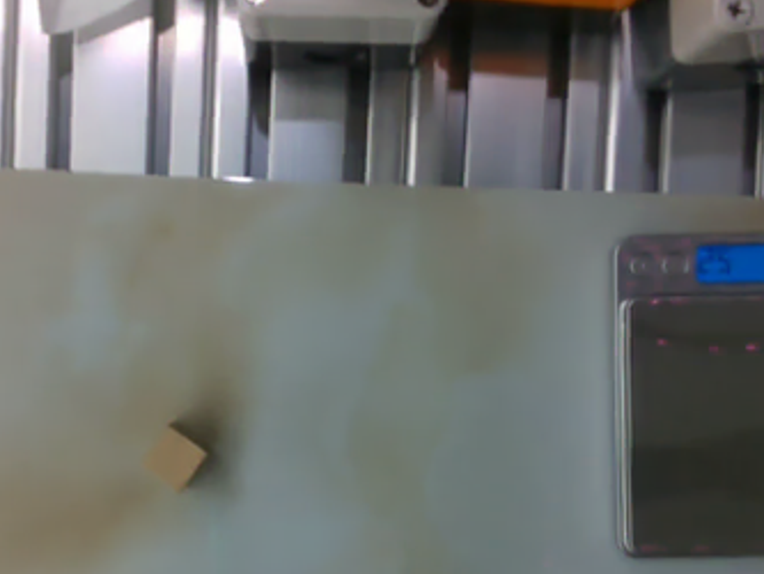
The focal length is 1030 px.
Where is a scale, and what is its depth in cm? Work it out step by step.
Position in the image: (758, 322)
Opposite edges: (755, 236), (761, 555)
Apparent size = √((761 - 755)² + (555 - 236)²) = 319 px
Real size ≈ 12.3 cm
Distance = focal length · real size / apparent size = 1030 · 12.3 / 319 = 39.7 cm
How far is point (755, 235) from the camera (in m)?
0.402
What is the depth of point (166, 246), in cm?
40.9
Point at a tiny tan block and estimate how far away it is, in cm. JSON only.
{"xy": [177, 455], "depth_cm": 40.2}
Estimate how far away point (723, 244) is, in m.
0.399
